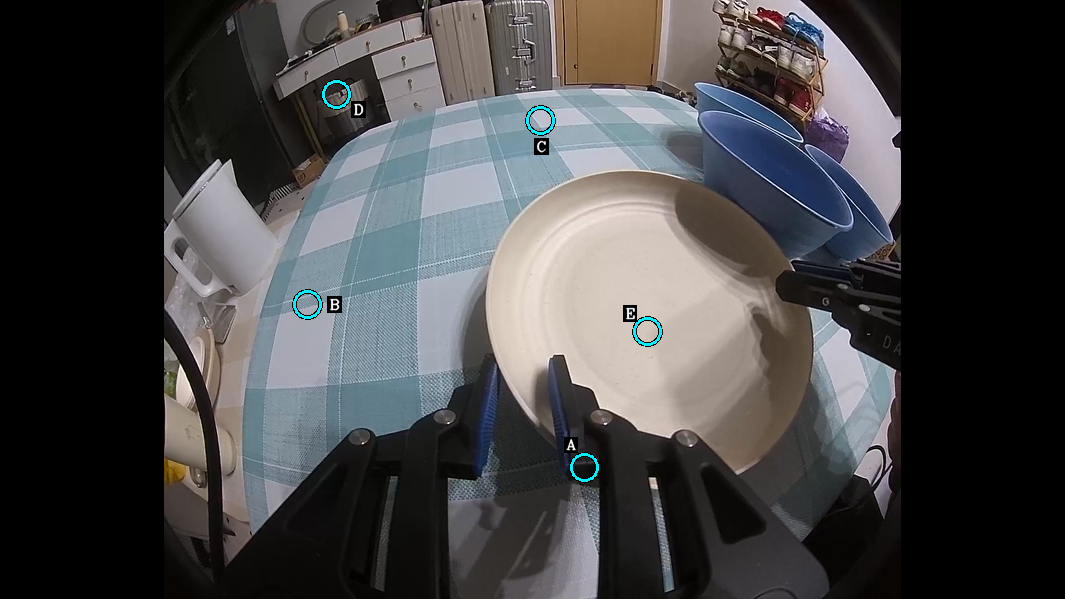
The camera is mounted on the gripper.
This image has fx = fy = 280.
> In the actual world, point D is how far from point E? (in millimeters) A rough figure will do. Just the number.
2210
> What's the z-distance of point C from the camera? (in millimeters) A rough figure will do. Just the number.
415
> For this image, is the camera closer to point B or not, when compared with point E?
No
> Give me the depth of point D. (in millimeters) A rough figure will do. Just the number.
1267
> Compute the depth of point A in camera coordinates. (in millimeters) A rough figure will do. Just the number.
61
